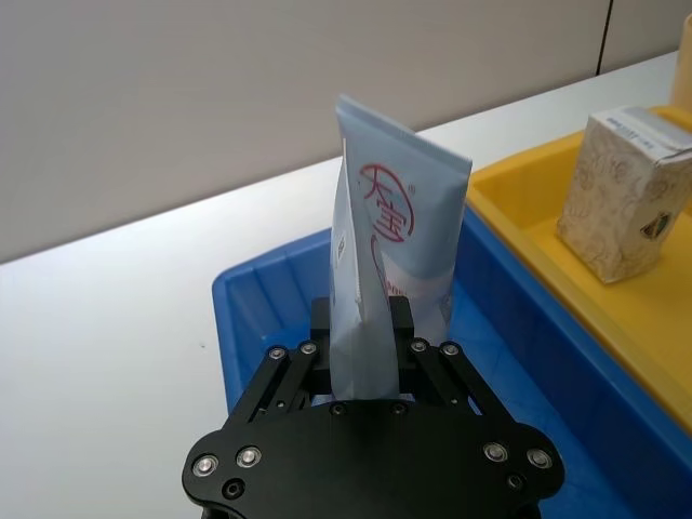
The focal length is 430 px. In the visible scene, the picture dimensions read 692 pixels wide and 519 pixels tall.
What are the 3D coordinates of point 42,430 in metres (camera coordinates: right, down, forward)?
(-0.206, 0.116, 0.287)

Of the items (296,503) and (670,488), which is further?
(670,488)

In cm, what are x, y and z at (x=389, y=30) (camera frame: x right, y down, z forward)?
(4.4, -22.3, 41.0)

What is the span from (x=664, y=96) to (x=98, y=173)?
61.0 centimetres

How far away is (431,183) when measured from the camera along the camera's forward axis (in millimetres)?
167

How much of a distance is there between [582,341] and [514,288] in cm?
4.8

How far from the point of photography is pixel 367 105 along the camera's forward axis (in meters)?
0.454

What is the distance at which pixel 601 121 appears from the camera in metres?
0.264

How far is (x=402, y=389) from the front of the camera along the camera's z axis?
0.481 feet

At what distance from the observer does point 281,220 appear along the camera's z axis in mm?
407

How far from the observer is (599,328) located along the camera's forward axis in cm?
20.8

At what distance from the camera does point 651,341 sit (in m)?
0.264

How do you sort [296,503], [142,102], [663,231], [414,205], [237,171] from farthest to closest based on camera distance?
[237,171] > [142,102] > [663,231] > [414,205] > [296,503]

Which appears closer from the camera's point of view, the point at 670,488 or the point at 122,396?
the point at 670,488

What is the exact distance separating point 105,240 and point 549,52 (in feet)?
1.719

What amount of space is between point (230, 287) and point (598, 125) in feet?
0.841

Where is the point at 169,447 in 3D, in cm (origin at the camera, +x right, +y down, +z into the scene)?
(-11.3, 12.0, 27.2)

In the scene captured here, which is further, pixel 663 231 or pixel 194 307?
pixel 194 307

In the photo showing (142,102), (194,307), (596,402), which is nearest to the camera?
(596,402)

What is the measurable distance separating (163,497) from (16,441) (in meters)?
0.117

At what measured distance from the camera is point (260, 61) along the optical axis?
39.2 centimetres

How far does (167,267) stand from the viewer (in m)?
0.384
